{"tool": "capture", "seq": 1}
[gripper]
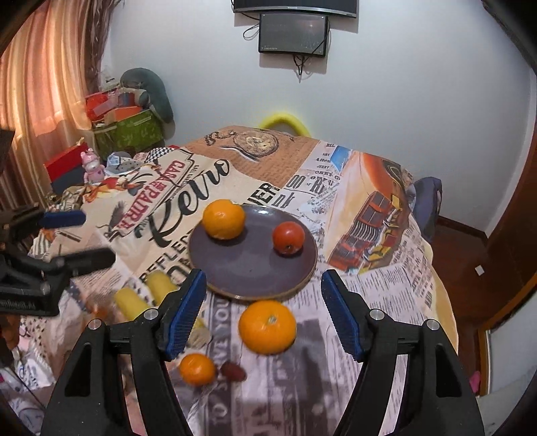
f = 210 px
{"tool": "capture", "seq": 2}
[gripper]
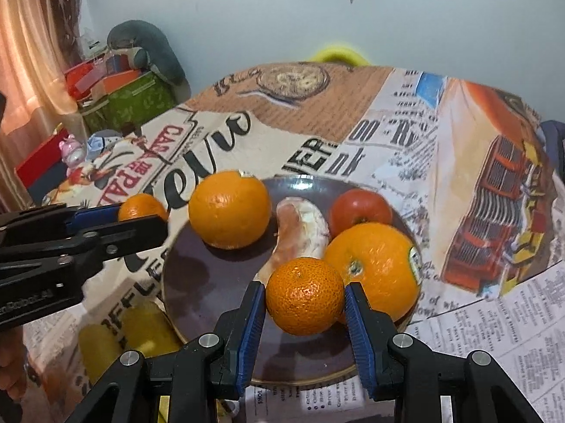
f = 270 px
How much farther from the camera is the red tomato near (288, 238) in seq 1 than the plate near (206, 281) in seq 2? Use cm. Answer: 9.9 cm
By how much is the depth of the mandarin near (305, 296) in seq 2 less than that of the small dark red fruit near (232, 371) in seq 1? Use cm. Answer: 6.7 cm
